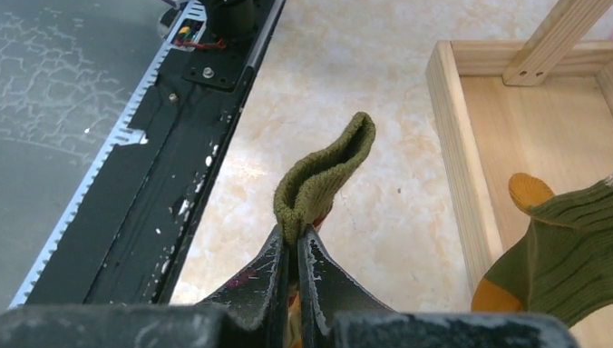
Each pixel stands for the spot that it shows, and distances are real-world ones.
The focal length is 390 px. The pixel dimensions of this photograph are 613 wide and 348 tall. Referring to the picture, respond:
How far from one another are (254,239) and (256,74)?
22.4 centimetres

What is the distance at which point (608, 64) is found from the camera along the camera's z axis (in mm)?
485

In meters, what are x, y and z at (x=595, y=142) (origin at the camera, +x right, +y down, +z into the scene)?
(0.345, -0.038, 0.464)

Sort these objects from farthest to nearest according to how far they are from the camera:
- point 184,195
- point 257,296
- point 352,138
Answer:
1. point 184,195
2. point 352,138
3. point 257,296

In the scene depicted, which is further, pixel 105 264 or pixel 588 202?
pixel 105 264

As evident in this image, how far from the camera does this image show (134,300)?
374 mm

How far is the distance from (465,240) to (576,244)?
0.19m

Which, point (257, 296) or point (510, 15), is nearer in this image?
point (257, 296)

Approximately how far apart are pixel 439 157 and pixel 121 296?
37.0 cm

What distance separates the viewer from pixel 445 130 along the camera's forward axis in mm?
448

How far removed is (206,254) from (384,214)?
0.630 feet

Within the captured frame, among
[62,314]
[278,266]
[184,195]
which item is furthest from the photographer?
[184,195]

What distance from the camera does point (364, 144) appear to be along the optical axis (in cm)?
15.3

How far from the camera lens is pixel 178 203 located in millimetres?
422

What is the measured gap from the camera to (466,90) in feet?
1.63

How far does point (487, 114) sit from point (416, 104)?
8.6 cm

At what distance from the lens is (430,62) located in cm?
49.4

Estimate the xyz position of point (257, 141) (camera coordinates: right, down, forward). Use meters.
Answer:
(-0.057, -0.038, 0.462)

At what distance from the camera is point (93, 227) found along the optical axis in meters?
0.40

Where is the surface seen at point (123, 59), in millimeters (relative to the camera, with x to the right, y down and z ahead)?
(-238, -149, 510)

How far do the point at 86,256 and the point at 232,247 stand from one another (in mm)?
145

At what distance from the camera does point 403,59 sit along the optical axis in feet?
1.72
